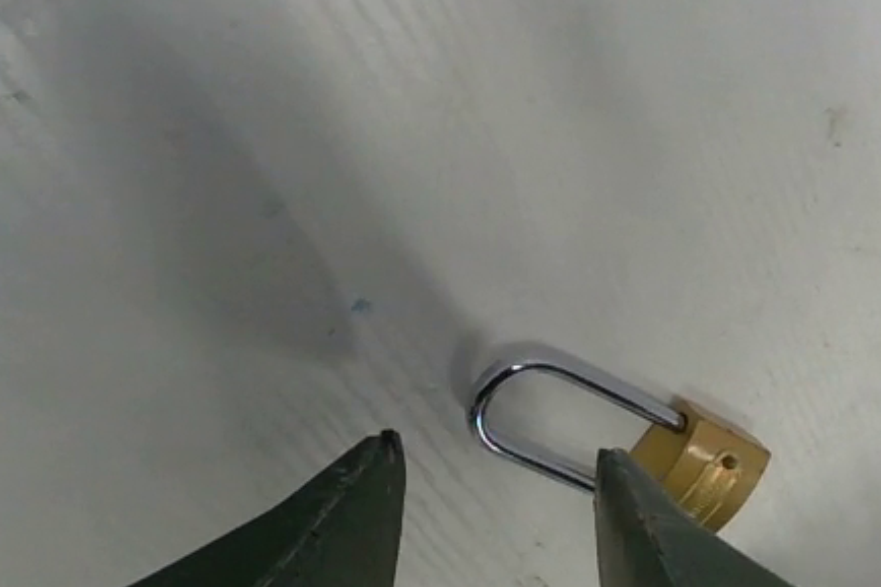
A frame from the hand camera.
<question>The padlock @ 701,464, left or right of the fingertips, and how much? A rough figure will do.</question>
<answer>4 cm to the right.</answer>
